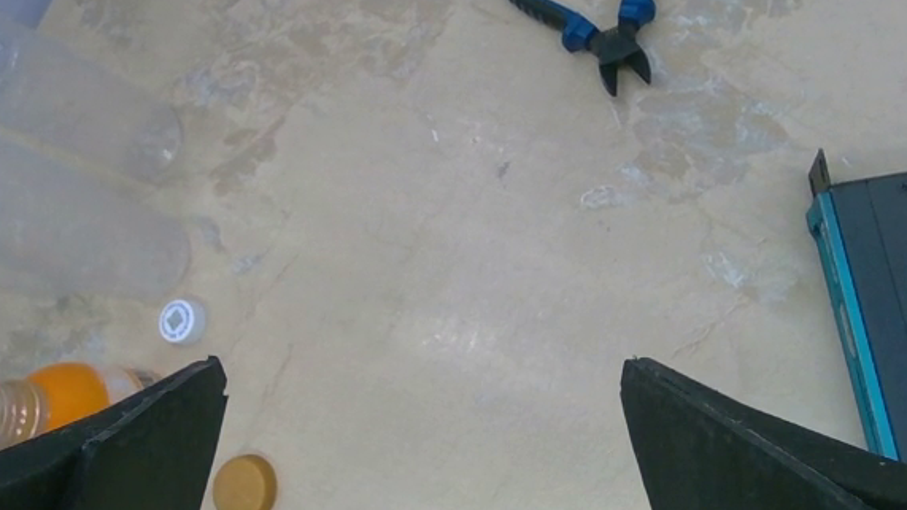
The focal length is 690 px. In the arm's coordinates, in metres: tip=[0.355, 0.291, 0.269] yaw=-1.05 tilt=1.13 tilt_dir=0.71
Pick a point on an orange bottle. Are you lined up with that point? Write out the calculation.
Orange bottle: at (21, 409)
Going straight down, the gripper lands at: (597, 431)
Offset right in the image ≈ -0.295 m
Offset up in the image ≈ 0.015 m
Image right, in the arm's axes = (cos(yaw), sin(yaw)) = (cos(-1.05), sin(-1.05)) = (0.498, -0.867)
Image up, in the arm's axes = (-sin(yaw), cos(yaw)) = (0.867, 0.498)
Move = offset right · image right + offset up · image up = -0.295 · (0.498, -0.867) + 0.015 · (0.867, 0.498) = (-0.134, 0.263) m
New position = tip + move = (0.355, 0.291) + (-0.134, 0.263) = (0.221, 0.554) m
Length of the move = √((-0.134)² + 0.263²) = 0.295 m
Lined up (within 0.02 m)? 0.295 ≥ 0.02, so no
